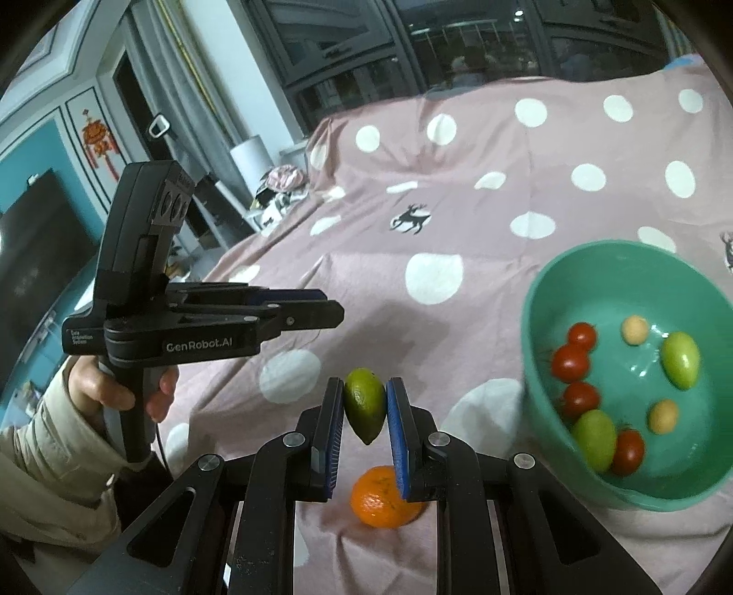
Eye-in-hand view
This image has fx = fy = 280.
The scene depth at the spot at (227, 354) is 12.2 cm.
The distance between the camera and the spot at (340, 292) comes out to 36.1 cm.
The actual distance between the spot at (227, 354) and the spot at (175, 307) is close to 4.8 cm.
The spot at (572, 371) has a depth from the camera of 16.4 cm.
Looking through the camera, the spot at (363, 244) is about 41.2 cm away.
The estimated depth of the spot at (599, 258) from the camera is 16.9 cm.
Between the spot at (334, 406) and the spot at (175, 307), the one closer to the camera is the spot at (334, 406).
